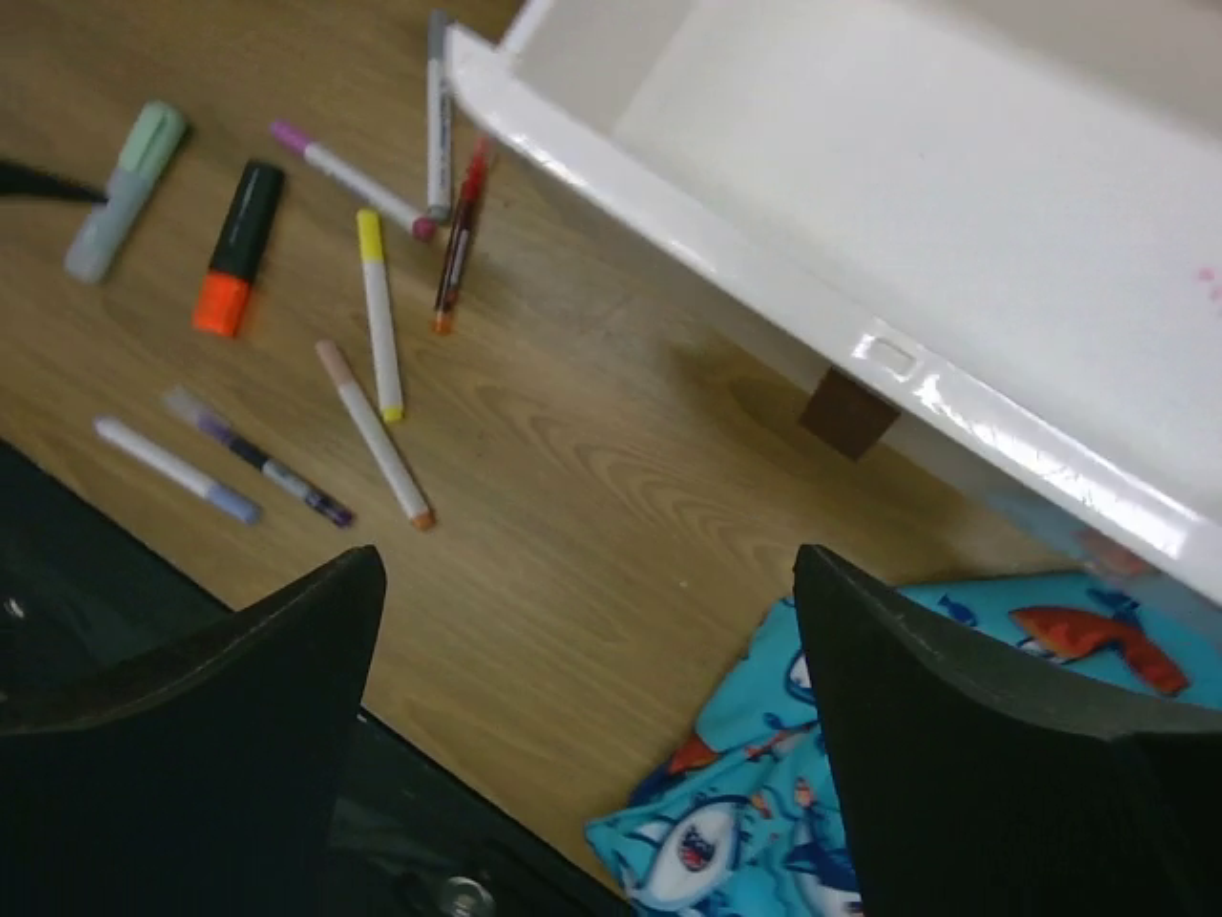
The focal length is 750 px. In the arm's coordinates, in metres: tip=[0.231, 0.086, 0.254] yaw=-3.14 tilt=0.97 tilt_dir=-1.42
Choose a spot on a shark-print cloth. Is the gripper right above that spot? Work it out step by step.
Shark-print cloth: at (732, 830)
Where the gripper would land: (700, 538)
Error right in the image ~ 0.016 m
Error up in the image ~ -0.133 m
Image right, in the arm's axes = (cos(yaw), sin(yaw)) = (cos(-3.14), sin(-3.14)) = (-1.000, -0.002)
Image up, in the arm's axes = (-sin(yaw), cos(yaw)) = (0.002, -1.000)
Move = error right * image right + error up * image up = 0.016 * (-1.000, -0.002) + (-0.133) * (0.002, -1.000) = (-0.016, 0.133) m
Goal = tip + move = (0.231, 0.086) + (-0.016, 0.133) = (0.215, 0.219) m
Distance to move = sqrt((-0.016)**2 + 0.133**2) = 0.134 m
Lined up (within 0.02 m)? 0.134 >= 0.02, so no
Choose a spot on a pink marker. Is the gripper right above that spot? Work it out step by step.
Pink marker: at (312, 151)
Where the gripper would land: (700, 538)
Error right in the image ~ -0.221 m
Error up in the image ~ 0.225 m
Image right, in the arm's axes = (cos(yaw), sin(yaw)) = (cos(-3.14), sin(-3.14)) = (-1.000, -0.002)
Image up, in the arm's axes = (-sin(yaw), cos(yaw)) = (0.002, -1.000)
Move = error right * image right + error up * image up = -0.221 * (-1.000, -0.002) + 0.225 * (0.002, -1.000) = (0.221, -0.225) m
Goal = tip + move = (0.231, 0.086) + (0.221, -0.225) = (0.452, -0.139) m
Distance to move = sqrt(0.221**2 + (-0.225)**2) = 0.315 m
Lined up (within 0.02 m)? 0.315 >= 0.02, so no
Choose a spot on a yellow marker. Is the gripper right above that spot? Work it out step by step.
Yellow marker: at (367, 220)
Where the gripper would land: (700, 538)
Error right in the image ~ -0.186 m
Error up in the image ~ 0.181 m
Image right, in the arm's axes = (cos(yaw), sin(yaw)) = (cos(-3.14), sin(-3.14)) = (-1.000, -0.002)
Image up, in the arm's axes = (-sin(yaw), cos(yaw)) = (0.002, -1.000)
Move = error right * image right + error up * image up = -0.186 * (-1.000, -0.002) + 0.181 * (0.002, -1.000) = (0.186, -0.181) m
Goal = tip + move = (0.231, 0.086) + (0.186, -0.181) = (0.417, -0.095) m
Distance to move = sqrt(0.186**2 + (-0.181)**2) = 0.260 m
Lined up (within 0.02 m)? 0.260 >= 0.02, so no
